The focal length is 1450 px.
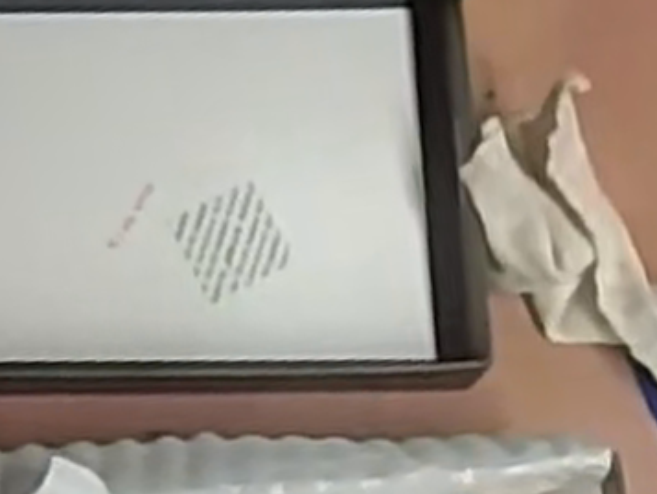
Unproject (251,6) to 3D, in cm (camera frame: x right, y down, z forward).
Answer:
(-3.3, -10.2, 62.5)

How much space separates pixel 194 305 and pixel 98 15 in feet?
0.445

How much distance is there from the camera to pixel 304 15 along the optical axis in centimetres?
62.8

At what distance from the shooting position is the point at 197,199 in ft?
1.951

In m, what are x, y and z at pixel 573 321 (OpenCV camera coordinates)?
(0.096, 0.030, 0.584)

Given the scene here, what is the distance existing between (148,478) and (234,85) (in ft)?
0.678

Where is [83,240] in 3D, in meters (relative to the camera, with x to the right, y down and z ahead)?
(-0.099, -0.003, 0.582)

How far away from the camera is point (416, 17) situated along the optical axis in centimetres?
62.0

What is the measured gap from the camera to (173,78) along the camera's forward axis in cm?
61.5

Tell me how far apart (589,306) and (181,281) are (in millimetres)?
160

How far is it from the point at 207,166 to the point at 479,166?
113mm

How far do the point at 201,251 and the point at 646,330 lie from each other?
0.176m

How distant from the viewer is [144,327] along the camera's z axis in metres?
0.569

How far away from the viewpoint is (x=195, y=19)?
624mm

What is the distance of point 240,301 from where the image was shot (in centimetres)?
58.2

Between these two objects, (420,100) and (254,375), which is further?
(420,100)

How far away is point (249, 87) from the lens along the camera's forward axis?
617 mm

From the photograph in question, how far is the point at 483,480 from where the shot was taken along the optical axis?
0.477 m

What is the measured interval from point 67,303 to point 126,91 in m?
0.098

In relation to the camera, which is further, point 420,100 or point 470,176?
point 420,100
